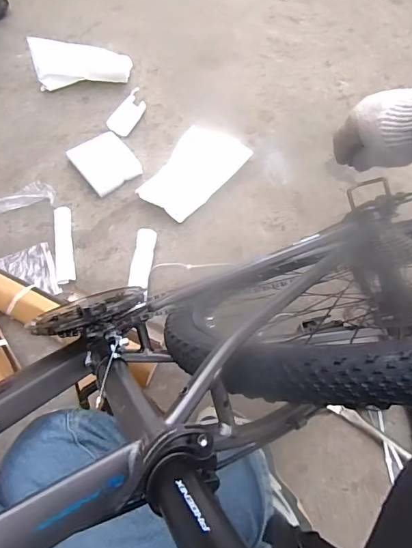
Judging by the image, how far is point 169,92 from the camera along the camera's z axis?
4.305 ft

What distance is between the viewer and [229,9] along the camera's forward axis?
144.6cm

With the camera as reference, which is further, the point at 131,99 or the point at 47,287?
the point at 131,99

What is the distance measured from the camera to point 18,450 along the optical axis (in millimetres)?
535

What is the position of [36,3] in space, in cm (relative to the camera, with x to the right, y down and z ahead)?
(-64.4, -102.3, 148.5)

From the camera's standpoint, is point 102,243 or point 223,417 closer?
point 223,417

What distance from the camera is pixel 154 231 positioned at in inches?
42.45

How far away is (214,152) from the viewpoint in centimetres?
121.6

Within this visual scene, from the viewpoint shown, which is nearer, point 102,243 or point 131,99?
point 102,243

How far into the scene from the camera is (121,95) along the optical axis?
51.66 inches

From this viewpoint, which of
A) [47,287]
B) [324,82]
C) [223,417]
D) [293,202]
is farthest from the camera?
[324,82]

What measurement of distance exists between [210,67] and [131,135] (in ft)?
1.248

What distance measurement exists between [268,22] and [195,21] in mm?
264

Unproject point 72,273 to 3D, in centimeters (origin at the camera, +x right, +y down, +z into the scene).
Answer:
(-33.0, -0.5, 105.8)

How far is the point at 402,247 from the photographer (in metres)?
0.605

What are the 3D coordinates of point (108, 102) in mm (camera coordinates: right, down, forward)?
(-314, -551, 1300)

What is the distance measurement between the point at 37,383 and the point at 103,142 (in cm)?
85.2

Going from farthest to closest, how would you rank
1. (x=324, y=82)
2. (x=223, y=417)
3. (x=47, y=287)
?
(x=324, y=82) → (x=47, y=287) → (x=223, y=417)

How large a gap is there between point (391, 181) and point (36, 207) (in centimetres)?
99.4

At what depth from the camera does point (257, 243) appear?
1.120m

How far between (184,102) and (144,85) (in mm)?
148

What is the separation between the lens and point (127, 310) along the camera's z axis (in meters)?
0.624

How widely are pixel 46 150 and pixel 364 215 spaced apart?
958 millimetres
